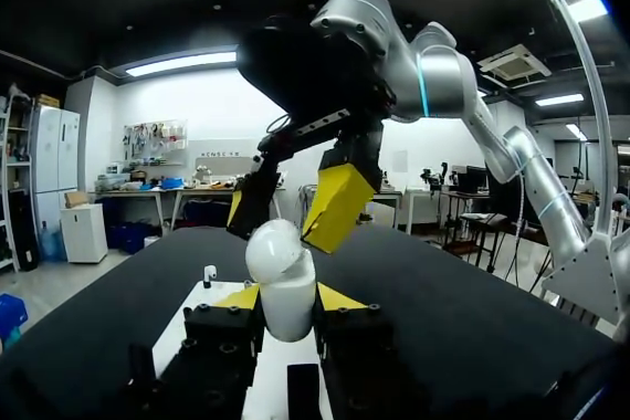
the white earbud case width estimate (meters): 0.027
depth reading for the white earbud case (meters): 0.095
